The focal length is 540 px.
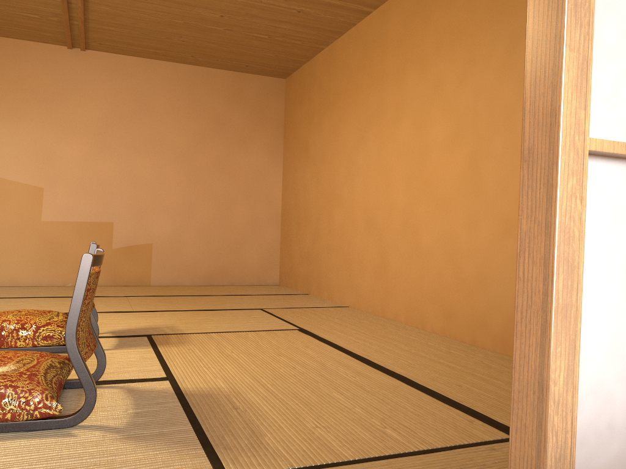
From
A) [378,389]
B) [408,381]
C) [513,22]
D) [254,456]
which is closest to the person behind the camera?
[254,456]

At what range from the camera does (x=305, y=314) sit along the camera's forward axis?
4270mm

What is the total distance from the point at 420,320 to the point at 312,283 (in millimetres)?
2010

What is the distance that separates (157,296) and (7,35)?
3.01 metres

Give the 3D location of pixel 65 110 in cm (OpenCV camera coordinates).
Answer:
(-258, -141, 565)

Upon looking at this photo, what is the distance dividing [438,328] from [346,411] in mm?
1780

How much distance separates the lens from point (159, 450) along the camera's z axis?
1532 mm

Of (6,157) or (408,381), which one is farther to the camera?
(6,157)

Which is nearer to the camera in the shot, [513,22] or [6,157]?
[513,22]

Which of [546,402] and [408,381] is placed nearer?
[546,402]

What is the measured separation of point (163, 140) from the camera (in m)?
6.03

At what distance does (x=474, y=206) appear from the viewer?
3.25 metres

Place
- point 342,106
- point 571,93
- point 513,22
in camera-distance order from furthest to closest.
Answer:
point 342,106 → point 513,22 → point 571,93

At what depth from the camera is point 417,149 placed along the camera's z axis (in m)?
3.85

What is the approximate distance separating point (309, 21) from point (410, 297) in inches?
103

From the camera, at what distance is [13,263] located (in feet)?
18.1

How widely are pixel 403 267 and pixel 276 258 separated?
2816 millimetres

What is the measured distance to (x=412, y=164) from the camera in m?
3.90

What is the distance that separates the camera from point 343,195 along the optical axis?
4964 millimetres

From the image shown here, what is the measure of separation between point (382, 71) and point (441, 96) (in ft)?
2.94

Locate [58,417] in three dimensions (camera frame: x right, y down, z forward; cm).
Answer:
(-79, 53, 168)

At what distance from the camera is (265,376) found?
2.37m

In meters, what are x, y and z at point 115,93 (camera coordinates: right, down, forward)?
(-2.13, -1.64, 5.83)
